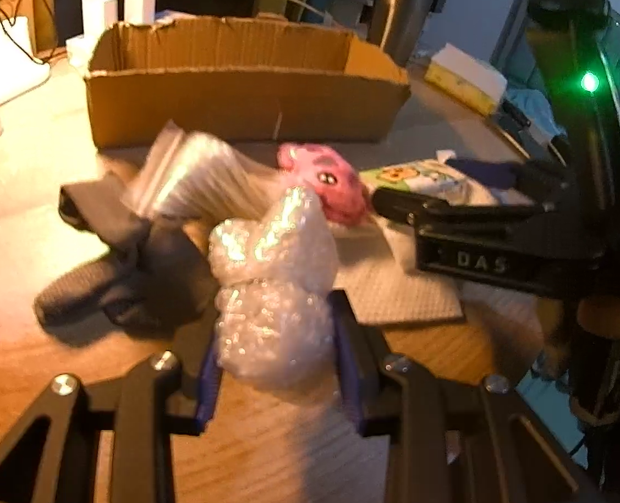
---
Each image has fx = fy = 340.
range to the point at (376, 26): 41.3 centimeters
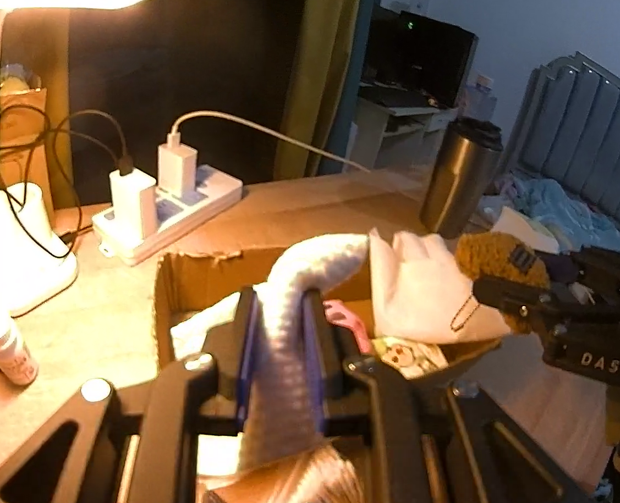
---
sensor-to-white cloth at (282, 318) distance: 11.2 centimeters
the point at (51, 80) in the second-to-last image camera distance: 25.8 centimeters
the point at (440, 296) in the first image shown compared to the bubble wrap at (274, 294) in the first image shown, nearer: The bubble wrap at (274, 294) in the first image shown
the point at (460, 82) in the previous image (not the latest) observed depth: 41.3 centimeters
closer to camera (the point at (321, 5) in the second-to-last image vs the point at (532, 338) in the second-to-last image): The point at (532, 338) in the second-to-last image
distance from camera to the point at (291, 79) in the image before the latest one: 21.1 centimeters
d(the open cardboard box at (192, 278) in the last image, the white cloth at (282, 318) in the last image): 16.5 centimeters
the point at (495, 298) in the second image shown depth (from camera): 17.1 centimeters
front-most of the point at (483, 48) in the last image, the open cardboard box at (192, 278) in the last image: The open cardboard box at (192, 278) in the last image
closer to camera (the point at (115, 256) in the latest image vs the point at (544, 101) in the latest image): The point at (115, 256) in the latest image
